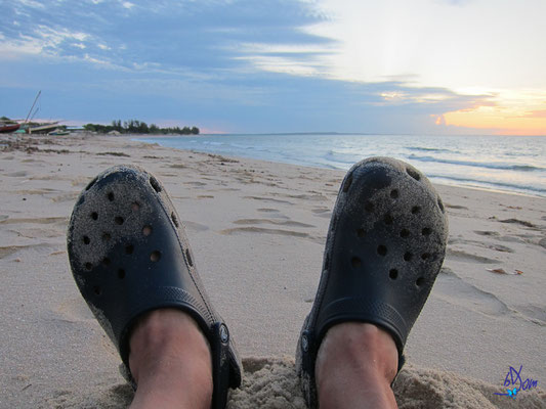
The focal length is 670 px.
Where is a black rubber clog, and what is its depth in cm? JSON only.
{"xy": [376, 258], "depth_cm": 64.6}
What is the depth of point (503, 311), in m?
0.687
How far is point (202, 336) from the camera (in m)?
0.620
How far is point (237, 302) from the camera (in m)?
0.681
